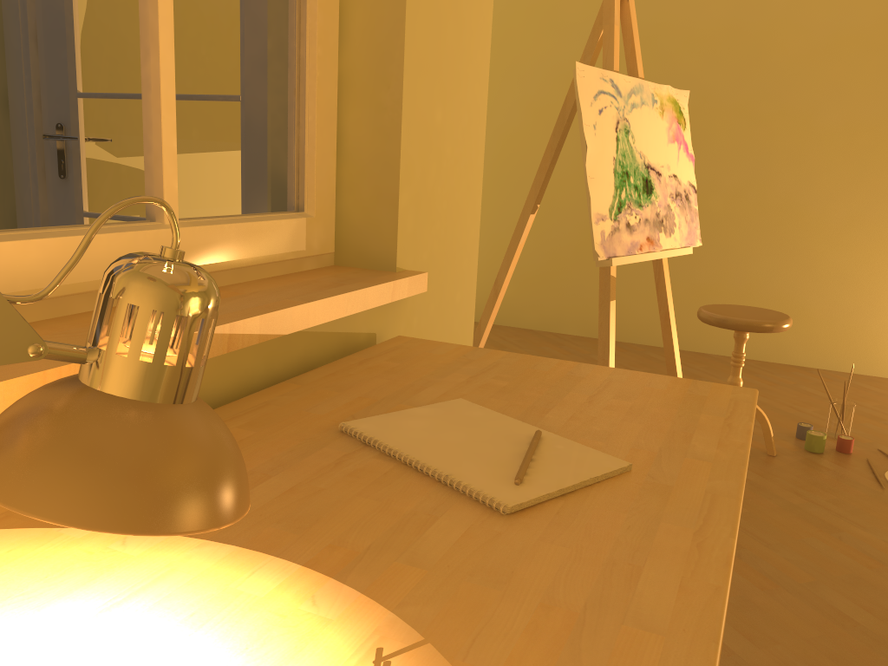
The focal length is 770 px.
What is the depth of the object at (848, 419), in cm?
326.8
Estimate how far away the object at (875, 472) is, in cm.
289.0
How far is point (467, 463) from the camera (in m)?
0.942
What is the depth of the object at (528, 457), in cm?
90.1
